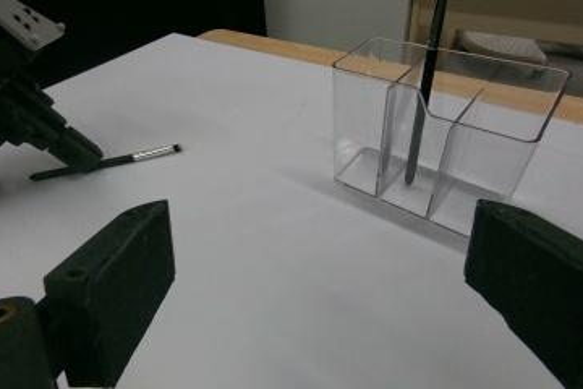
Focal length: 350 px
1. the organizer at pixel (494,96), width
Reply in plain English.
The real-world width of the organizer at pixel (494,96) is close to 0.123 m.
